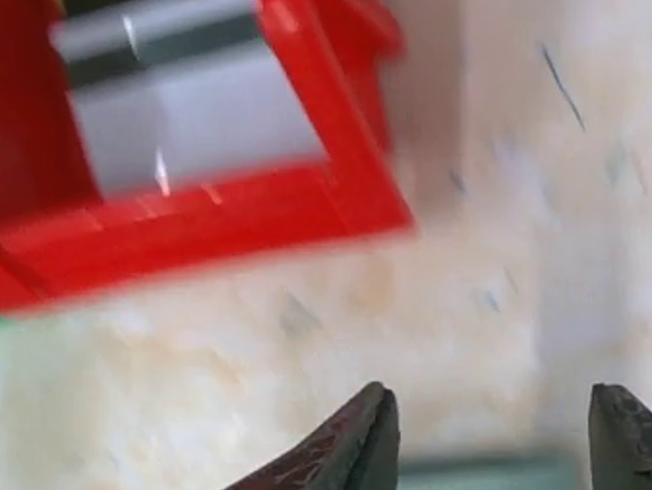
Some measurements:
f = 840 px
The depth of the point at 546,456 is 22.1 cm.
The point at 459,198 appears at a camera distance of 23.5 cm.
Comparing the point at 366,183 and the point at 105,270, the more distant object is the point at 105,270.
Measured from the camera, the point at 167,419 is 27.0 cm away.
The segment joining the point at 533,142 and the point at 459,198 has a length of 2.6 cm.
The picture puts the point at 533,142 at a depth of 22.7 cm.
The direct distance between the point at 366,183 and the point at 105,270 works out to 7.8 cm.
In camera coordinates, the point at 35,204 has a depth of 25.6 cm.
